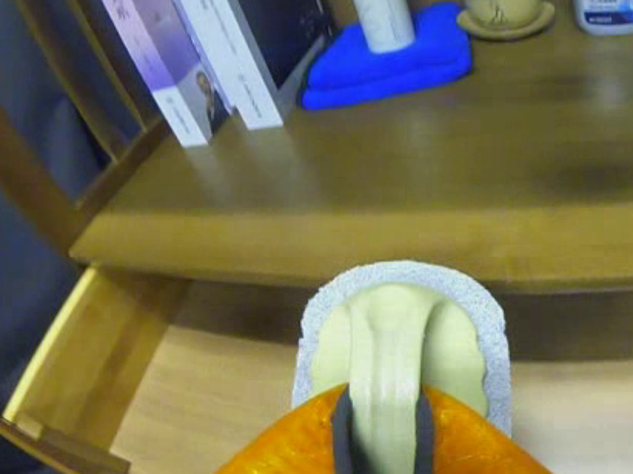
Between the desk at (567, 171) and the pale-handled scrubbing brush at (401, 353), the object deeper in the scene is the desk.
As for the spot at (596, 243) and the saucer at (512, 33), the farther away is the saucer at (512, 33).
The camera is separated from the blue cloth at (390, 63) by 37 centimeters.
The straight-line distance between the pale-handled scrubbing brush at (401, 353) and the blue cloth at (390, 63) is 30 centimeters.
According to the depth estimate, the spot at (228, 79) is 38 centimeters from the camera.
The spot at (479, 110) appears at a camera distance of 33 centimeters.
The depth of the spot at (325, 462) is 10 centimeters.
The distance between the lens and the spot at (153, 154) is 44 centimeters.
